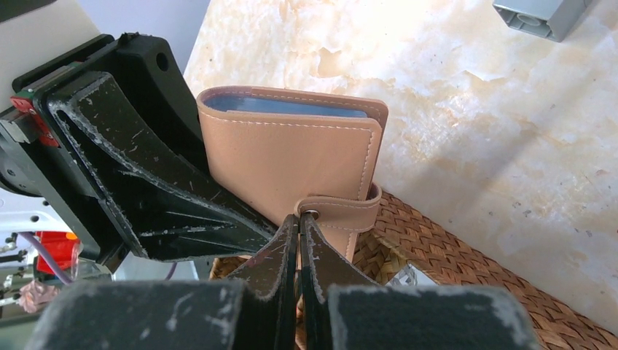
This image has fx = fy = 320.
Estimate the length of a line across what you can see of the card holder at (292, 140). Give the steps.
Real size ≈ 7.1 cm
Edges: (208, 162), (371, 180)
Size in the image = √((371 - 208)² + (180 - 162)²) = 164 px
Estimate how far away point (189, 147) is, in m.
0.158
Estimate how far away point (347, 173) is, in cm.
13.2
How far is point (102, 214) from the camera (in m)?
0.147
